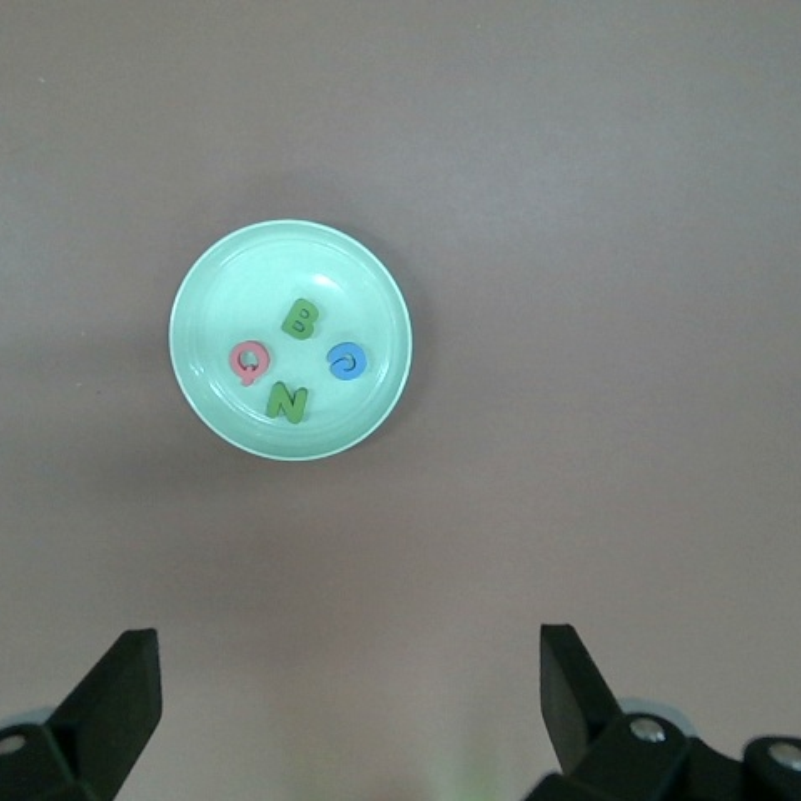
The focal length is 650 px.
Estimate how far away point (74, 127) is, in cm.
51.3
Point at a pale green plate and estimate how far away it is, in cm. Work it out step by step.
Location: (282, 309)
Opposite edges: (171, 340), (411, 340)
Span in the image = 411 - 171 = 240 px
True span ≈ 19.6 cm
Distance = focal length × true span / span in the image = 650 × 19.6 / 240 = 53.1 cm
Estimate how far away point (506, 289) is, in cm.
54.3
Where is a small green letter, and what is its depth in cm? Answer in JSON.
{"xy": [282, 401], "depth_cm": 55.6}
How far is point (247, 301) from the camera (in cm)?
54.2
